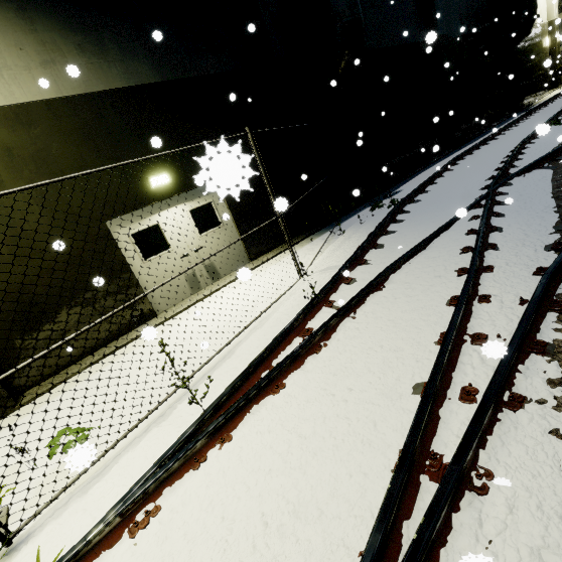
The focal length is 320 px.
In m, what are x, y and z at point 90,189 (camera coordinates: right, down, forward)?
(-4.09, -1.96, 7.11)

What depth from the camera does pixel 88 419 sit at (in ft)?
16.3

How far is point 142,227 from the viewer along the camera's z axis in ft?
25.8

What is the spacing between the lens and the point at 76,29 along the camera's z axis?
6.78 metres

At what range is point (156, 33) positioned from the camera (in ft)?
17.7

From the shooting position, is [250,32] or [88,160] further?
[250,32]

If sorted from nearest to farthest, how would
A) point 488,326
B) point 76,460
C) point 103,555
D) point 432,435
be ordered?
point 76,460 → point 432,435 → point 103,555 → point 488,326

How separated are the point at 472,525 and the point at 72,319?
7.65 meters

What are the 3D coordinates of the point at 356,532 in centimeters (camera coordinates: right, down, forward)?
(49, 161, 206)

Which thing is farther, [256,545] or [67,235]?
[67,235]

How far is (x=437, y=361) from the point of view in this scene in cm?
287

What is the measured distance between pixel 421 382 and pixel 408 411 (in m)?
0.37

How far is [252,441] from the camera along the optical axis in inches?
122

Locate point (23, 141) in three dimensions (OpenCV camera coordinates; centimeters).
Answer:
(-493, -268, 641)

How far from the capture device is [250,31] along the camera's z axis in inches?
326

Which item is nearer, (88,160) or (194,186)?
(88,160)

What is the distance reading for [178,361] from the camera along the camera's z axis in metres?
5.64

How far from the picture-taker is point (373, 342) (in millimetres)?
3788

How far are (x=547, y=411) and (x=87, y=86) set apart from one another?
916 centimetres

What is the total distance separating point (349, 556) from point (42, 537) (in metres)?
2.91

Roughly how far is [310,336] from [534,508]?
2583 mm

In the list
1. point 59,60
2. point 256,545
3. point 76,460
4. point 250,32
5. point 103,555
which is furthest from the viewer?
point 250,32

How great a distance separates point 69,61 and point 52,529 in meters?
8.00
